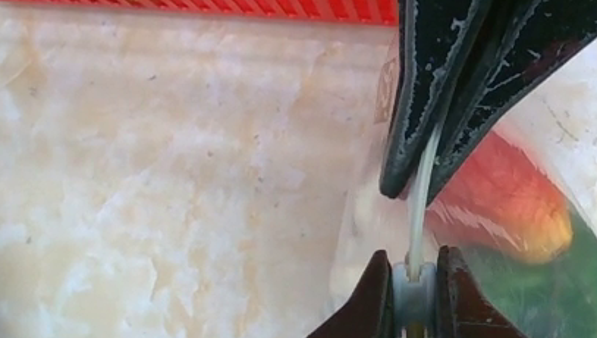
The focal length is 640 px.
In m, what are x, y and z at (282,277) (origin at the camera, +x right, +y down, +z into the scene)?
(-0.008, 0.066, 0.393)

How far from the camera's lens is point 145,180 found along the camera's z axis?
16.99 inches

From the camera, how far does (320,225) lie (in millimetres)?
394

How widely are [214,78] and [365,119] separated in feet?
0.35

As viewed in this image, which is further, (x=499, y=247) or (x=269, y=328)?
(x=269, y=328)

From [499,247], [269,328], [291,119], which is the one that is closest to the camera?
[499,247]

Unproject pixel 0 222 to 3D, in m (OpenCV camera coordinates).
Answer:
(-0.189, 0.035, 0.451)

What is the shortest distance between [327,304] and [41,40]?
0.892 ft

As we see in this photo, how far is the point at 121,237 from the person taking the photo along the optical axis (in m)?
0.43

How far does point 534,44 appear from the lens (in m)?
0.10

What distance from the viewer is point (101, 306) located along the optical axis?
419mm

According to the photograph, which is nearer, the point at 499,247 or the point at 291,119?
the point at 499,247

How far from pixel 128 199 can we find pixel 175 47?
0.10 meters

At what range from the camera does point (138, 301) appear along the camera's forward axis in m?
0.41

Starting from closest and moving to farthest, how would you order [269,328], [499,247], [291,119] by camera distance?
[499,247] < [269,328] < [291,119]

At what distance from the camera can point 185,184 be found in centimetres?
42.4

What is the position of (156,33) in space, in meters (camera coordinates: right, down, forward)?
(-0.093, -0.091, 0.455)

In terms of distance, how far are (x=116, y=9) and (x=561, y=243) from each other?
0.35 m

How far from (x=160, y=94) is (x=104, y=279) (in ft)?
0.40

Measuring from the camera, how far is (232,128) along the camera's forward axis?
1.391 ft

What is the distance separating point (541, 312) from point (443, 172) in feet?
0.39

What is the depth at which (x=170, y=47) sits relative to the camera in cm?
44.9

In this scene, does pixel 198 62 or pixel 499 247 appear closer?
pixel 499 247
